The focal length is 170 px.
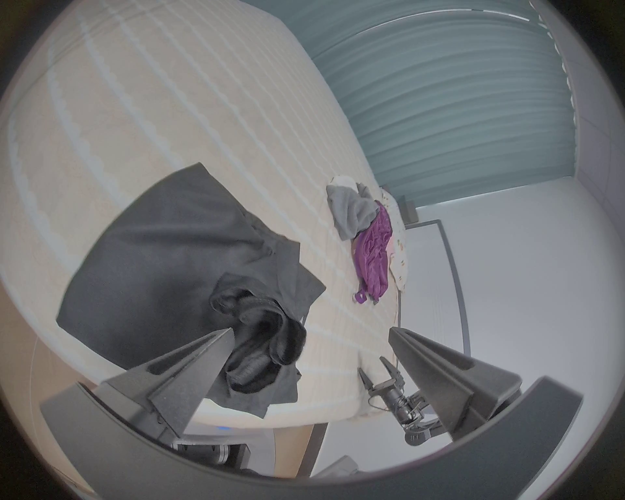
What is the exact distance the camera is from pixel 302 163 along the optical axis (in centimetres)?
38.1

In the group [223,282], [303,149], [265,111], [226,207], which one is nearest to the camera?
[223,282]

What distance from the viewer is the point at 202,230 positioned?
0.519 ft

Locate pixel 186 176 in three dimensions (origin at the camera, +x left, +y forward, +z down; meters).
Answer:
(0.142, 0.154, -0.084)

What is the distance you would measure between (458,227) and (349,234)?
139.9 centimetres

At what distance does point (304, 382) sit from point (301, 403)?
4.2cm

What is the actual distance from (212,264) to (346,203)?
0.39 metres

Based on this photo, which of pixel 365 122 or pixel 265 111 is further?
pixel 365 122

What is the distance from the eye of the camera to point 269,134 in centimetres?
29.6

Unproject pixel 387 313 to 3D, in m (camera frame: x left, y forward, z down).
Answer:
(-0.384, 0.794, 0.325)

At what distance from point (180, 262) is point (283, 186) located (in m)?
0.23

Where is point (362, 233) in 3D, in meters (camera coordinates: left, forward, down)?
(-0.152, 0.500, -0.052)

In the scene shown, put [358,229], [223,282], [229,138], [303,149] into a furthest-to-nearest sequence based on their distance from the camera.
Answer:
[358,229] → [303,149] → [229,138] → [223,282]

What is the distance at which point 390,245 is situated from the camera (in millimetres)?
637

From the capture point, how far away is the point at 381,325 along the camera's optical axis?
2.295 ft

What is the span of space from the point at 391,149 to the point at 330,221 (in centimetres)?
135.5

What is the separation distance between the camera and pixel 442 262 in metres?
1.08

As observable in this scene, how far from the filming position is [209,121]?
0.19 m

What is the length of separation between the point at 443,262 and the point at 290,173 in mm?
1303

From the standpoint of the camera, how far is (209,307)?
151 mm

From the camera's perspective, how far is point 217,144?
7.89 inches

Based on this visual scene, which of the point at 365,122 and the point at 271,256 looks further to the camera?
the point at 365,122

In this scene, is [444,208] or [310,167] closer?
[310,167]
